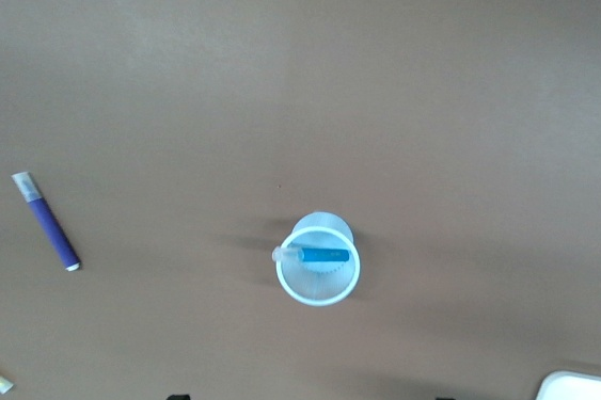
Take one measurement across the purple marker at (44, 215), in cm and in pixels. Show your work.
Real size ~ 13.2 cm
Endpoints: (19, 173), (76, 269)
Size in the image = sqrt((76 - 19)**2 + (269 - 173)**2) = 112 px
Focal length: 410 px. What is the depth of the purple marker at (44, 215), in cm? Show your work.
Distance = focal length * real size / size in the image = 410 * 13.2 / 112 = 48.3 cm
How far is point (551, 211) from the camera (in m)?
0.523
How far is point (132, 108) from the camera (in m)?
0.483
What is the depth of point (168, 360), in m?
0.585
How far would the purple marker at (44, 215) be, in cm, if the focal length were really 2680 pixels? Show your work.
Distance = focal length * real size / size in the image = 2680 * 13.2 / 112 = 315.9 cm
